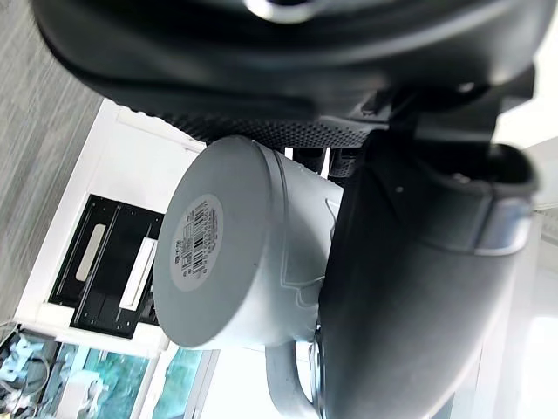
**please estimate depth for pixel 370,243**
5.2 cm.

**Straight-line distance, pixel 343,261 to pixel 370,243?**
0.9 cm.

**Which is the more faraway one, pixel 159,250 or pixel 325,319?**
Pixel 159,250.

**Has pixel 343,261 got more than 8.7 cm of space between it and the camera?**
No.

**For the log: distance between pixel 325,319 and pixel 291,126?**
5.5 cm.

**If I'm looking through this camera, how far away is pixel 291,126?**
7.8 cm.

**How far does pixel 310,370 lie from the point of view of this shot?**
7.7 cm.

